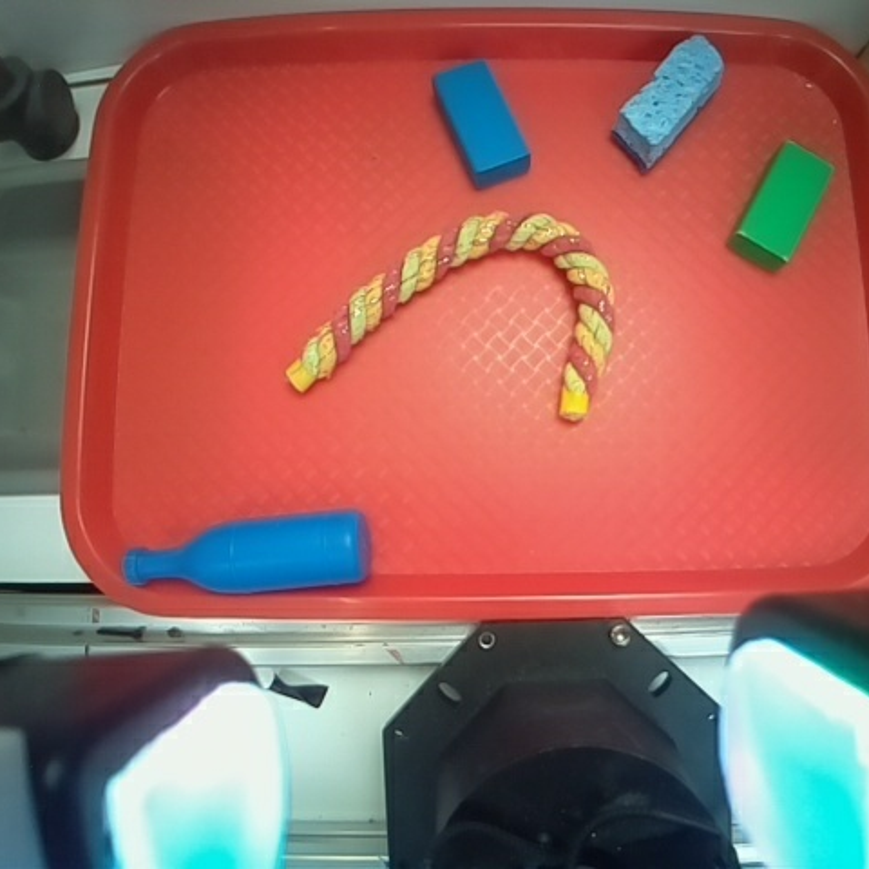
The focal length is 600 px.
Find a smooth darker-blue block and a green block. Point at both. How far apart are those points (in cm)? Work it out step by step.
Smooth darker-blue block: at (480, 122), depth ≈ 29.3 cm
Green block: at (783, 205), depth ≈ 28.9 cm
Offset in the image plane ≈ 15.6 cm
Depth offset = 29.3 - 28.9 = 0.4 cm
Straight-line distance = √(offset in the image plane² + depth offset²) = √(15.6² + 0.4²) = 15.6 cm
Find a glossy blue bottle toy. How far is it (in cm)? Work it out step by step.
Location: (259, 554)
Opposite edges: (243, 521), (249, 593)
Apparent span = √((249 - 243)² + (593 - 521)²) = 72 px
Actual span ≈ 3.2 cm
Distance = focal length · actual span / apparent span = 600 · 3.2 / 72 = 26.7 cm
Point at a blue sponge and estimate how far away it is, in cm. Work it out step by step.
Location: (670, 100)
Opposite edges: (649, 82), (692, 120)
Apparent span = √((692 - 649)² + (120 - 82)²) = 57 px
Actual span ≈ 2.9 cm
Distance = focal length · actual span / apparent span = 600 · 2.9 / 57 = 30.5 cm
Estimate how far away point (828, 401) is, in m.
0.294
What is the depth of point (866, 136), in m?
0.298
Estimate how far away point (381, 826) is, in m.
0.275
